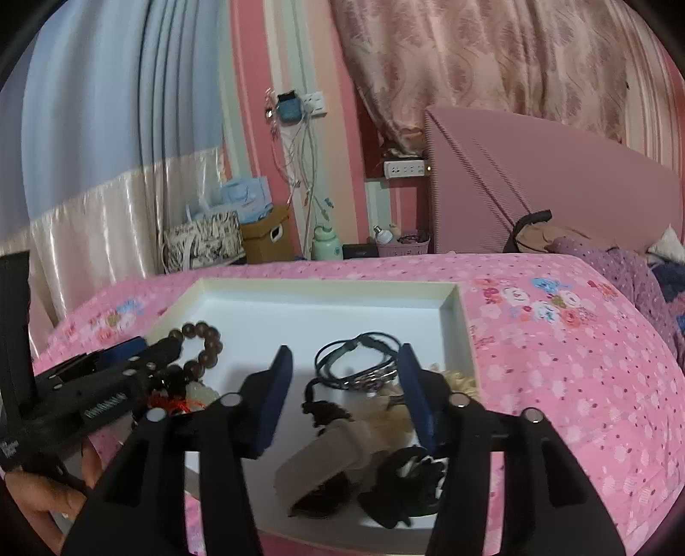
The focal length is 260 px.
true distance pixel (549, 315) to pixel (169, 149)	0.93 metres
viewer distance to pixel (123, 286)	0.43 metres
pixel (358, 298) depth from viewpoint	0.29 metres
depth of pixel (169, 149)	0.59 metres
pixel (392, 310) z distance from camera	0.28 metres
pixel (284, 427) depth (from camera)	0.18 metres
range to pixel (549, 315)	0.22 metres
